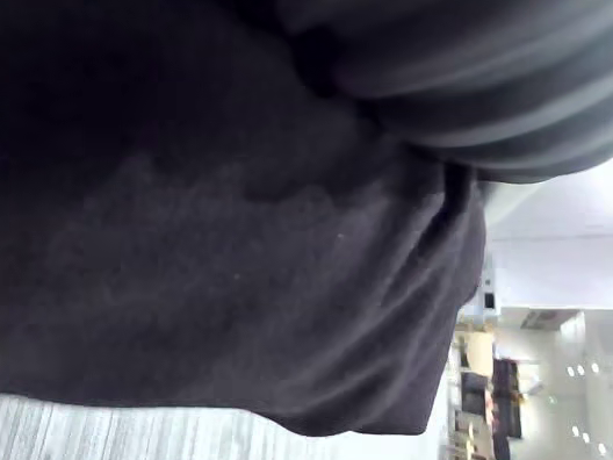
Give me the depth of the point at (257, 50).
Around 6.4 cm.

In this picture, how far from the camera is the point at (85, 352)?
5.5 cm.

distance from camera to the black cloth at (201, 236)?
It's roughly 5.9 cm from the lens.

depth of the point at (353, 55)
6.0 cm or so.

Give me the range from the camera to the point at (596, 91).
Close to 6.1 cm.

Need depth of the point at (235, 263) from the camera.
6.2 cm or so.

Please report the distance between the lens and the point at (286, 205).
Depth: 6.4 cm.

